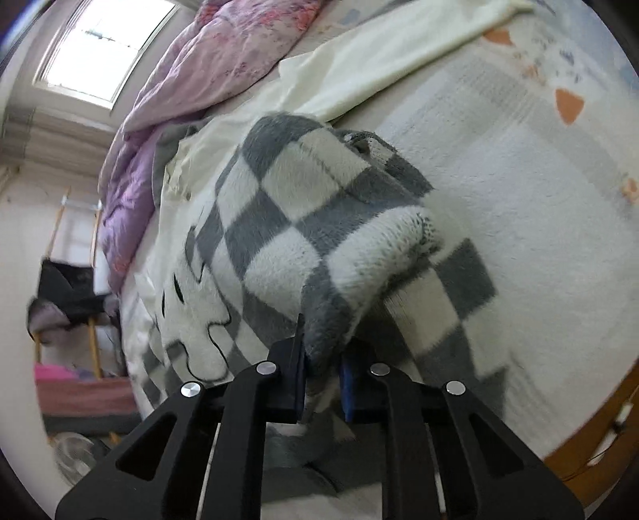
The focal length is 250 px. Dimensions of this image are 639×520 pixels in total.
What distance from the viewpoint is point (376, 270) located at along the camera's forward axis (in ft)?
0.297

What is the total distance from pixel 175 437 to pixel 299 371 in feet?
0.165

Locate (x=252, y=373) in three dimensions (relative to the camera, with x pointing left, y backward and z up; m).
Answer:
(0.024, -0.075, -0.039)

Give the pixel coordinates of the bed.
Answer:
(538,241)

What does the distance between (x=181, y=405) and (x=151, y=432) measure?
0.58 inches

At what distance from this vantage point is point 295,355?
9.0cm

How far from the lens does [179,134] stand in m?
0.466

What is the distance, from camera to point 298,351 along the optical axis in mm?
92

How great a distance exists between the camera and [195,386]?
0.217ft

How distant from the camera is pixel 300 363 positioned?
0.283ft

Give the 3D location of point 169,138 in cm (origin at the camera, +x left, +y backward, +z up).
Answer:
(37.4, -46.6, 30.2)

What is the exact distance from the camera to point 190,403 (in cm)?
5.8

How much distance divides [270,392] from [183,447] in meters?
0.035

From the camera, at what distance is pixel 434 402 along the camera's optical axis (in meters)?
0.064
